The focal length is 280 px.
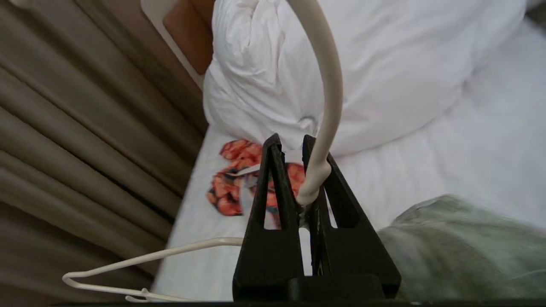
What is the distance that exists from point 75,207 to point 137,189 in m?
0.31

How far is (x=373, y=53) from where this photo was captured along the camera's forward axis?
25.15 inches

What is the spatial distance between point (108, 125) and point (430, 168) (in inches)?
60.94

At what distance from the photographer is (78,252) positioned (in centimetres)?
134.0

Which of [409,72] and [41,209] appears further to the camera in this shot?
[41,209]

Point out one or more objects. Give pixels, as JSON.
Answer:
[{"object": "cream hanger", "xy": [331, 85]}]

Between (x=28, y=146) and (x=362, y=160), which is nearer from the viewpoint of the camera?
(x=362, y=160)

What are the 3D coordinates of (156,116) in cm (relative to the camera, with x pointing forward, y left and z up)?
(172.3, 74.0, 23.5)

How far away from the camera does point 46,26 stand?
1.36m

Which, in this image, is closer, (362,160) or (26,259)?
(362,160)

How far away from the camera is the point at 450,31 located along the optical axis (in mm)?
624

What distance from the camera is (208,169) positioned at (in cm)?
106.5

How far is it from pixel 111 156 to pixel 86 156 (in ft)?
0.38

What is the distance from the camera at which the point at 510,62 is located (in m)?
0.70

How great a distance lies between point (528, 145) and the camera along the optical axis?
55.2 centimetres

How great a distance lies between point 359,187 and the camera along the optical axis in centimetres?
69.5

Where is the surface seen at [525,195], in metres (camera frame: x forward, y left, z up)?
(0.498, -0.465, -0.079)

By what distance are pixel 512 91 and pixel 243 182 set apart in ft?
2.47
